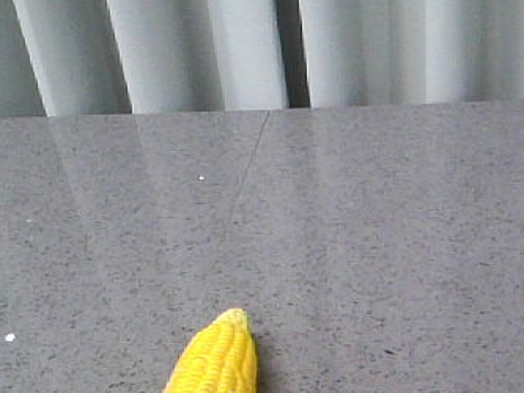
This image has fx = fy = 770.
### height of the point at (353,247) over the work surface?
0.0 cm

